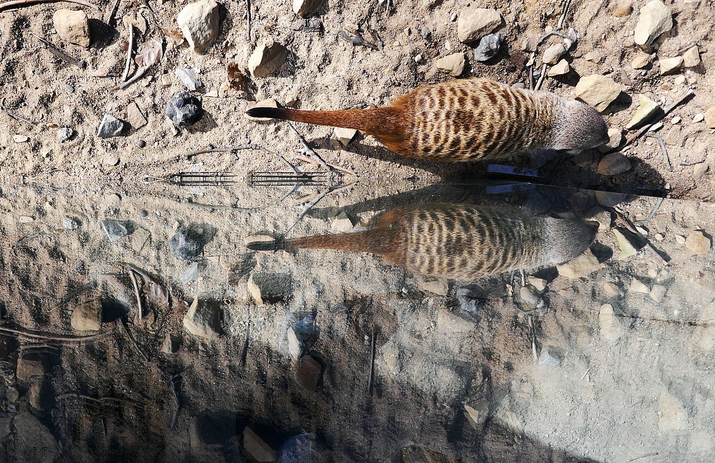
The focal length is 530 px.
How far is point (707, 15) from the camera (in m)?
0.596
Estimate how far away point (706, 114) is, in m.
0.626
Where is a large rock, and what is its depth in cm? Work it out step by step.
Pixel: (477, 23)
Edges: (457, 33), (498, 14)
Size in pixels = √((498 − 457)² + (33 − 14)²) = 45 px
Physical size ≈ 5.2 cm
Depth = focal length × physical size / size in pixels = 530 × 5.2 / 45 = 61.2 cm
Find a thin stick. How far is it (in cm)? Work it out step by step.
Pixel: (654, 122)
Edges: (609, 152), (692, 91)
Size in pixels = √((692 − 609)² + (152 − 91)²) = 103 px
Physical size ≈ 12.4 cm
Depth = focal length × physical size / size in pixels = 530 × 12.4 / 103 = 63.8 cm
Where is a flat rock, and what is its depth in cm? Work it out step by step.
Pixel: (597, 91)
Edges: (574, 88), (620, 94)
Size in pixels = √((620 − 574)² + (94 − 88)²) = 46 px
Physical size ≈ 5.4 cm
Depth = focal length × physical size / size in pixels = 530 × 5.4 / 46 = 62.2 cm
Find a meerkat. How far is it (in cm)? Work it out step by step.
Pixel: (467, 121)
Edges: (246, 112), (607, 126)
Size in pixels = √((607 − 246)² + (126 − 112)²) = 361 px
Physical size ≈ 37.9 cm
Depth = focal length × physical size / size in pixels = 530 × 37.9 / 361 = 55.6 cm
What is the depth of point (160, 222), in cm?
48.0
